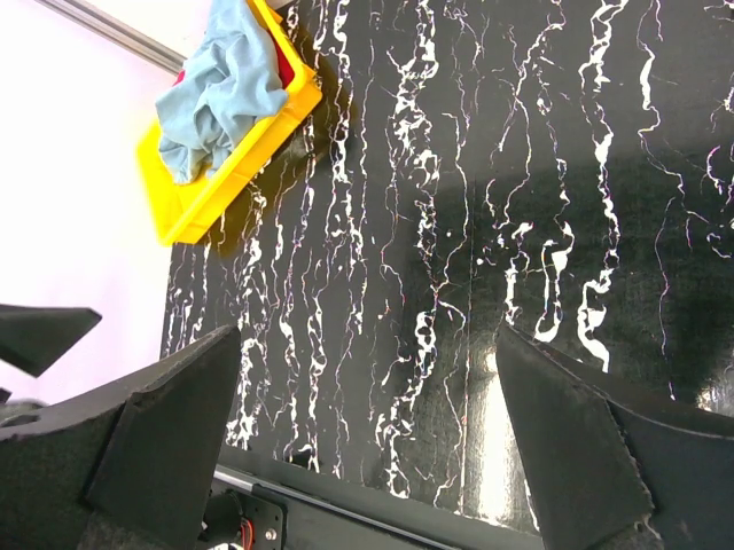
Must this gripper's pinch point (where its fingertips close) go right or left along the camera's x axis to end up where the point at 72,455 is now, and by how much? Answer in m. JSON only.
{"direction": "left", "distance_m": 0.043}

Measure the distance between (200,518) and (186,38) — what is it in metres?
0.923

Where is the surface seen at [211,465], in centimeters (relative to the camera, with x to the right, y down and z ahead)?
(-4.4, 5.1, 12.3)

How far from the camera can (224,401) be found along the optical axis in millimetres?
134

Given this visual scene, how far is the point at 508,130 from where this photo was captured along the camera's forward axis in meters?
0.470

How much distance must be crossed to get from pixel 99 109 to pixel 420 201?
623 mm

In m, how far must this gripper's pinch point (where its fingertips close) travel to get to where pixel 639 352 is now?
0.322

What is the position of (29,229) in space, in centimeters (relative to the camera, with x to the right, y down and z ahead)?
(-53.1, -7.8, 68.9)

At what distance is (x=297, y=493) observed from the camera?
57.1cm

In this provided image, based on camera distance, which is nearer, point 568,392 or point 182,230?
point 568,392

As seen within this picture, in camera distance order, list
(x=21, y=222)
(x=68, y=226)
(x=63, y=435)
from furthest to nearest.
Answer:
(x=68, y=226) → (x=21, y=222) → (x=63, y=435)

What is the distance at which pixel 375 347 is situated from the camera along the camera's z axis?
531mm

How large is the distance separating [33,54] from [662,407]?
36.54 inches

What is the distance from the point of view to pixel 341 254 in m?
0.581

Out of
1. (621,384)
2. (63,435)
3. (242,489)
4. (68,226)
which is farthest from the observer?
(68,226)

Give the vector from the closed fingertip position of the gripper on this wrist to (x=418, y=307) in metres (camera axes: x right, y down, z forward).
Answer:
(0.054, 0.012, 0.356)

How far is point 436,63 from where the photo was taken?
53.6 cm

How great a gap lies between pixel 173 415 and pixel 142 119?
89.5cm

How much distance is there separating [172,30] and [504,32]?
2.039 ft

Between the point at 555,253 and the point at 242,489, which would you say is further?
the point at 242,489

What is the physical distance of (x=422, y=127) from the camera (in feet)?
1.752

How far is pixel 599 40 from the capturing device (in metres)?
0.428

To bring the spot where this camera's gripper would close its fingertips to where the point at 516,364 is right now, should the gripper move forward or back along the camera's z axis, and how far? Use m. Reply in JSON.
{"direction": "back", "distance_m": 0.021}

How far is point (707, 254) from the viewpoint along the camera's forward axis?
1.167 feet

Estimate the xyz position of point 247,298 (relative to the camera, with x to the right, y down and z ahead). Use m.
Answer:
(-0.188, 0.028, 0.678)

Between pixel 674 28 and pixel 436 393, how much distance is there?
15.97 inches

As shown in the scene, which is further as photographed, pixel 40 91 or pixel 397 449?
pixel 40 91
